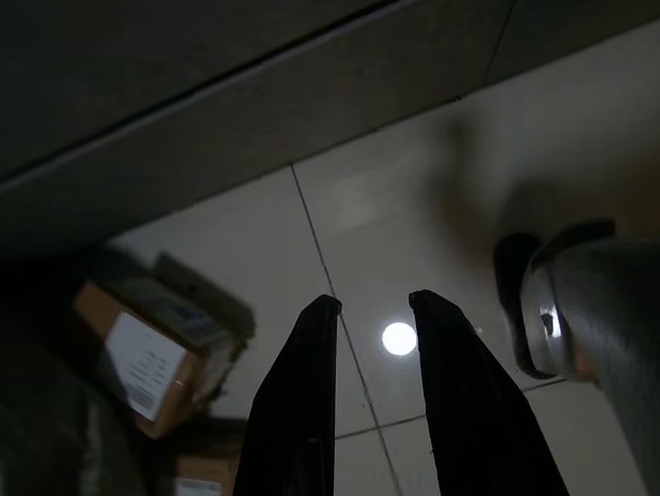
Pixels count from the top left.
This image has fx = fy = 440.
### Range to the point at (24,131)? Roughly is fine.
13 inches

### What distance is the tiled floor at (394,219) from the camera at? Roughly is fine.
26 inches

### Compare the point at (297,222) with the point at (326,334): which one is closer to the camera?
the point at (326,334)

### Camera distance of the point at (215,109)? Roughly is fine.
15 inches

